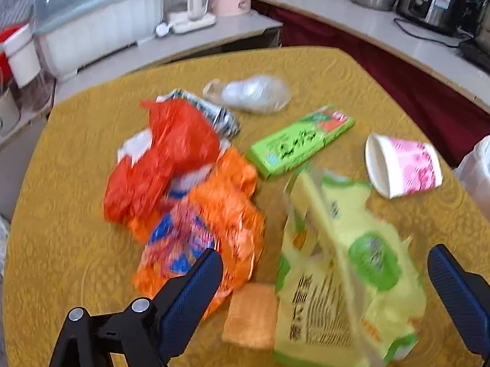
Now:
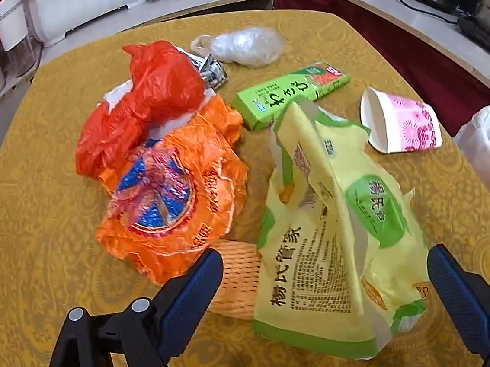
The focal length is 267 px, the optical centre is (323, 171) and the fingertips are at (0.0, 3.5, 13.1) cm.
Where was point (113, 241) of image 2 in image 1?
[148, 287]
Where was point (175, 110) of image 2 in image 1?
[195, 165]
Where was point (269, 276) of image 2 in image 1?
[287, 316]
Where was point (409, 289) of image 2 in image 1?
[403, 324]
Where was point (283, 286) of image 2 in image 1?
[298, 325]
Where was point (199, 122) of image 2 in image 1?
[218, 178]
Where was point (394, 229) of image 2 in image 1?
[390, 277]
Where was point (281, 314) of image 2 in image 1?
[297, 347]
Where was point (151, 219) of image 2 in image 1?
[181, 267]
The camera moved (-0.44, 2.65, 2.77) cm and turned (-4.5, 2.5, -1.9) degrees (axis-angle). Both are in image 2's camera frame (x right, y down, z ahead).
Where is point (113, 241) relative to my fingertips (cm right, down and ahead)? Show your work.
Same point in image 1: (148, 287)
Lens distortion: too large to triangulate
Depth by eye ≈ 13.8 cm
Right of the camera ≈ -14.7 cm
Down from the camera ≈ 4.9 cm
From the fingertips = (right, down, depth) − fingertips = (-14.7, 4.9, 13.8) − (0.0, 3.5, 13.1) = (-14.7, 1.4, 0.7) cm
Would the fingertips close on that exact spot? no
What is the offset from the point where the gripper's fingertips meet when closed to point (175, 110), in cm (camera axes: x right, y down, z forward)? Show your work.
Same point in image 1: (195, 165)
Lens distortion: too large to triangulate
Depth by eye ≈ 21.1 cm
Right of the camera ≈ -13.4 cm
Down from the camera ≈ -5.5 cm
From the fingertips = (right, down, depth) − fingertips = (-13.4, -5.5, 21.1) − (0.0, 3.5, 13.1) = (-13.4, -9.0, 8.0) cm
Would the fingertips close on that exact spot? no
